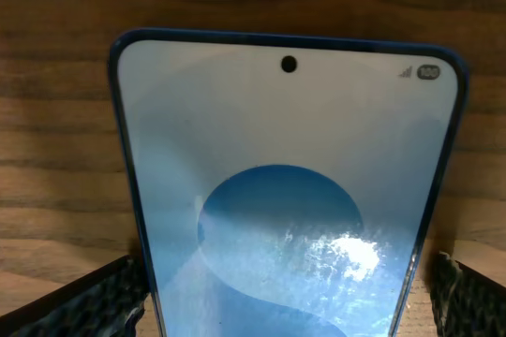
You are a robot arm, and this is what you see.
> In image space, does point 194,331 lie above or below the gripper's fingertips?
below
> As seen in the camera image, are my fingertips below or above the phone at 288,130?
below
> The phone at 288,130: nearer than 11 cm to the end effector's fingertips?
yes
